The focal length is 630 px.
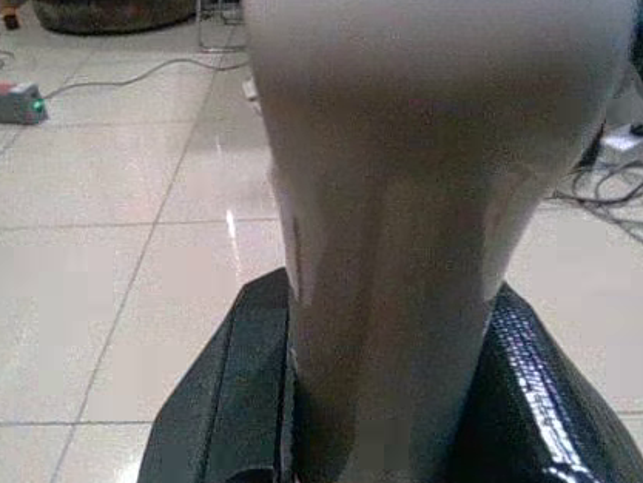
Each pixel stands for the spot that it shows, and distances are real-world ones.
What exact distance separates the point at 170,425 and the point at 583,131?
53 millimetres

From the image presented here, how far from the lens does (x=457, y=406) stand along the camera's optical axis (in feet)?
0.219

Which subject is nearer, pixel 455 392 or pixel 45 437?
pixel 455 392

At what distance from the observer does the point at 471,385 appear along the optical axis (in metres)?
0.070

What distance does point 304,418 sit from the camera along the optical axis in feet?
0.230

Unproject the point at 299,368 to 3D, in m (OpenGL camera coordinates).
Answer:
(-0.002, -0.013, -0.067)

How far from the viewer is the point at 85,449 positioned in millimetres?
900

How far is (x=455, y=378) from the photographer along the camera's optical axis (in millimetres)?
62

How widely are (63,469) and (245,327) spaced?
0.927 meters

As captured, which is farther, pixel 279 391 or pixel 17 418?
pixel 17 418

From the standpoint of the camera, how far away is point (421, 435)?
6.6 cm

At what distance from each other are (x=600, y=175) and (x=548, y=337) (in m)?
1.457

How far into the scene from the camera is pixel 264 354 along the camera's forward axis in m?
0.070

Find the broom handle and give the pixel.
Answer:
(420,207)

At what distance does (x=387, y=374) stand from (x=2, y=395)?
1.080m

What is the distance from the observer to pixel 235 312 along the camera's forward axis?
80 mm

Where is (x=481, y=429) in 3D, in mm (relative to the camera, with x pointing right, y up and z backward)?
(17, -20, -66)
